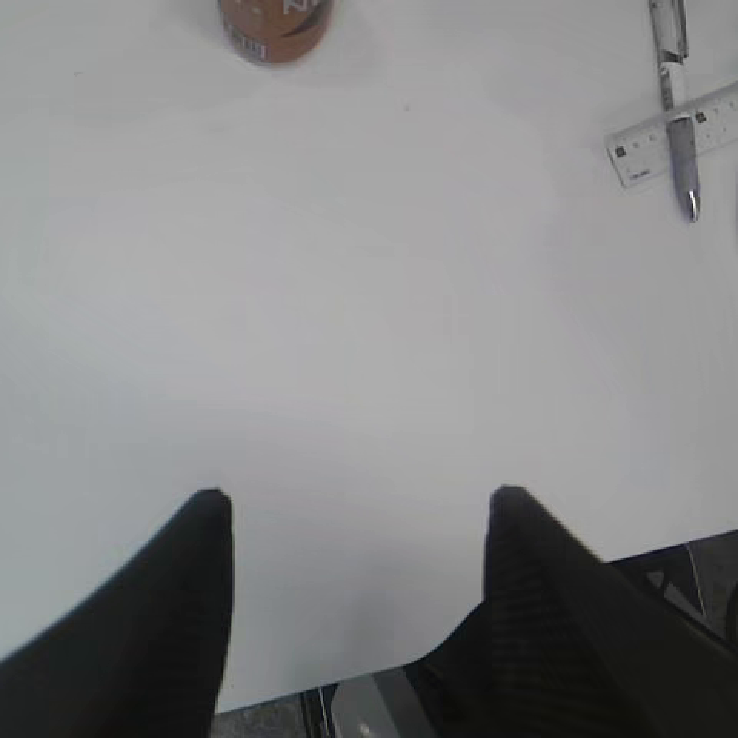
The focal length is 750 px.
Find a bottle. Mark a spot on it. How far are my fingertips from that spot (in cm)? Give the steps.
Where the fingertips would meet: pixel (359, 543), depth ≈ 12.0 cm
Bottle: pixel (274, 31), depth ≈ 36.0 cm
Forward = object depth − fingertip depth = 36.0 − 12.0 = 24.0 cm
Right of the fingertips ≈ -3.6 cm
Down from the fingertips ≈ -18.0 cm
Total distance = √(forward² + right² + down²) = √(24.0² + (-3.6)² + (-18.0)²) = 30.2 cm
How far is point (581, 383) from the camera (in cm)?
40.2
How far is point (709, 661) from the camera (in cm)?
7.3
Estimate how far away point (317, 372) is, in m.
0.388
